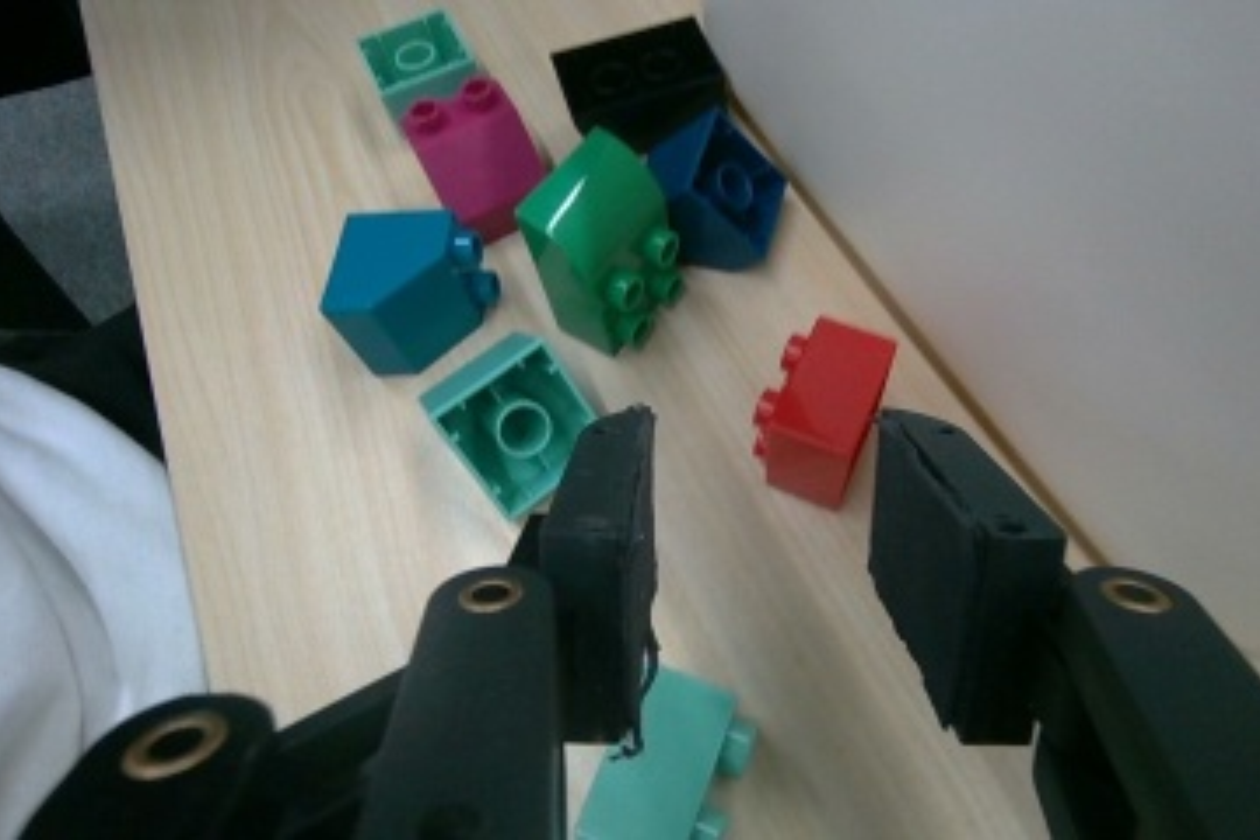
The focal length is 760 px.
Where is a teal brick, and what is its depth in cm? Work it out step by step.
Location: (477, 449)
Opposite edges: (462, 463), (571, 381)
Span in the image = sqrt((571 - 462)**2 + (463 - 381)**2) = 136 px
Real span ~ 3.2 cm
Depth = focal length * real span / span in the image = 760 * 3.2 / 136 = 17.9 cm
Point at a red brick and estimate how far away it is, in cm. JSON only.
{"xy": [824, 411], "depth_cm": 16.2}
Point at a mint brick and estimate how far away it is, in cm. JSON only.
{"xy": [659, 782], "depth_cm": 13.0}
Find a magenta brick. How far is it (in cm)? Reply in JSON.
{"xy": [470, 148], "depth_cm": 21.6}
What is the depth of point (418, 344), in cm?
20.3
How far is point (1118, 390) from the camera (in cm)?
14.2
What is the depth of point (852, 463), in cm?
16.5
